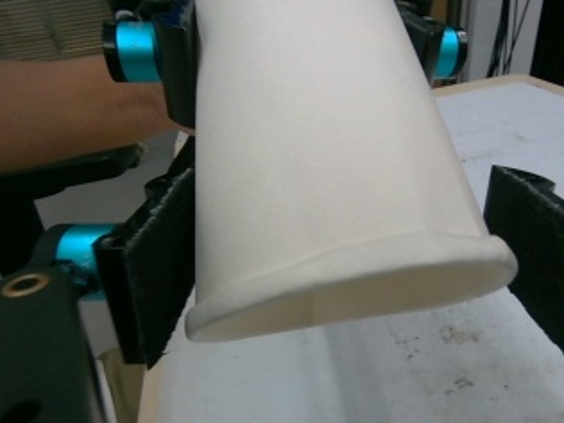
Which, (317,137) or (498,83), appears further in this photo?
(498,83)

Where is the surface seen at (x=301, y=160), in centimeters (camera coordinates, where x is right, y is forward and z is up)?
(0.4, 7.6, 1.0)

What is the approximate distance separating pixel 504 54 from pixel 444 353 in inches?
46.44

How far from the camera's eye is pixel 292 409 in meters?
0.202

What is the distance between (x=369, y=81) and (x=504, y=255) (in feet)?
0.149

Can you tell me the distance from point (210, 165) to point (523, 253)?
81 mm

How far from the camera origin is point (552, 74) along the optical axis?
3.826ft

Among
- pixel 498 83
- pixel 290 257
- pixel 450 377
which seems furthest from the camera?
pixel 498 83

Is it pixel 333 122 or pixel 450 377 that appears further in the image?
pixel 450 377

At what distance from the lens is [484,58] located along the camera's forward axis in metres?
1.696

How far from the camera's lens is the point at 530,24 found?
1.175 meters

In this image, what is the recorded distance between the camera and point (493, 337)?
214 mm

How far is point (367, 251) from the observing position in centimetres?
6.8

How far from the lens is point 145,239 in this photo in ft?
0.264

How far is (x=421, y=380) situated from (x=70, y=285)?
0.620 feet

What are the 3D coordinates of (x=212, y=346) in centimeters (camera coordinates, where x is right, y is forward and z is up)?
(-4.3, 24.7, -8.5)

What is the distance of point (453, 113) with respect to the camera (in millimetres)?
492

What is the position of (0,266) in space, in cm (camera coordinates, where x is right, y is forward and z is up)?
(-29.4, 43.0, -5.8)

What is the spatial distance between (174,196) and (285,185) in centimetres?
3.2

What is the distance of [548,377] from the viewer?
189 mm

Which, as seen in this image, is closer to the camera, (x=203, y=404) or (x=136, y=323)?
(x=136, y=323)

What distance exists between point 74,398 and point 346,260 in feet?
0.142

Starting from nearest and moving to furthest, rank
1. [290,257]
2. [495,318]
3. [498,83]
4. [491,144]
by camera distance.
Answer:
[290,257], [495,318], [491,144], [498,83]
